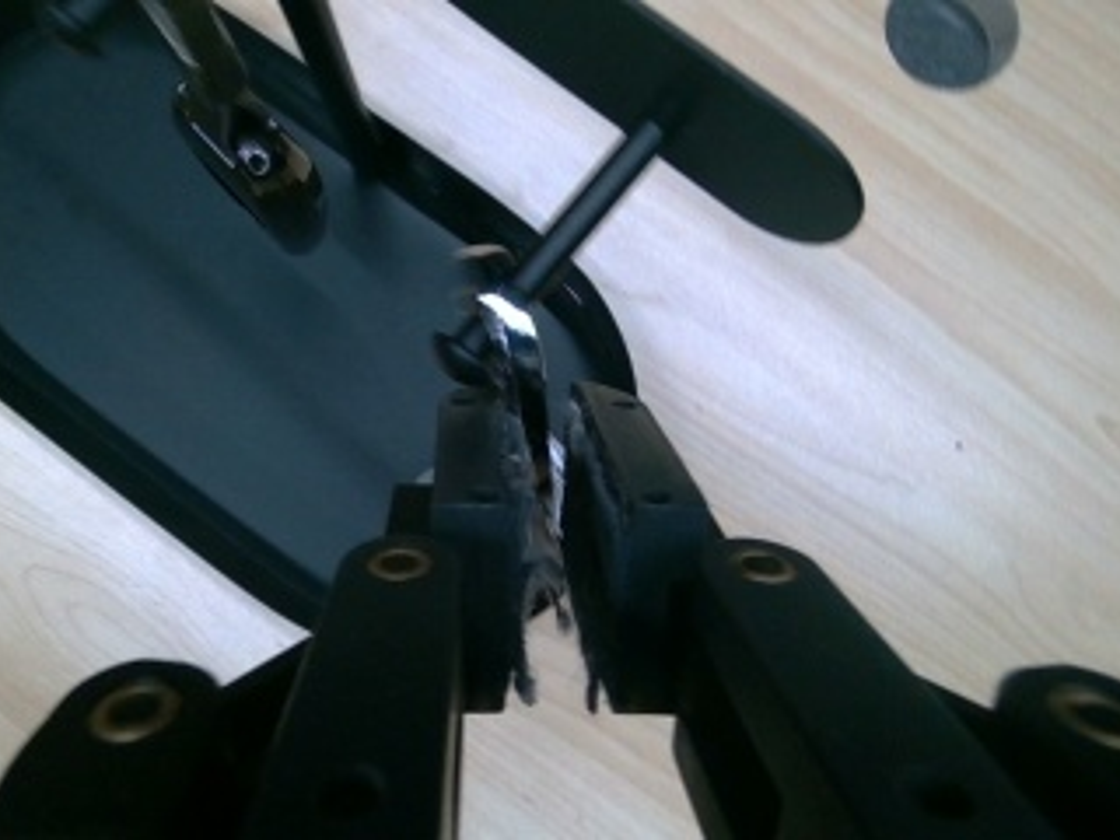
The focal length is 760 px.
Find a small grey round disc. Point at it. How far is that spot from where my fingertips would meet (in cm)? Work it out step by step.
Where the fingertips would meet: pixel (534, 464), depth: about 11.2 cm
Small grey round disc: pixel (946, 40), depth: about 28.5 cm
Forward = object depth - fingertip depth = 28.5 - 11.2 = 17.3 cm
Right of the fingertips: about 17.0 cm
Down from the fingertips: about -15.0 cm
Straight-line distance = sqrt(forward^2 + right^2 + down^2) = sqrt(17.3^2 + 17.0^2 + (-15.0)^2) = 28.5 cm
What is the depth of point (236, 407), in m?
0.284
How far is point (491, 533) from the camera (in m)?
0.077
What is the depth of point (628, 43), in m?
0.088
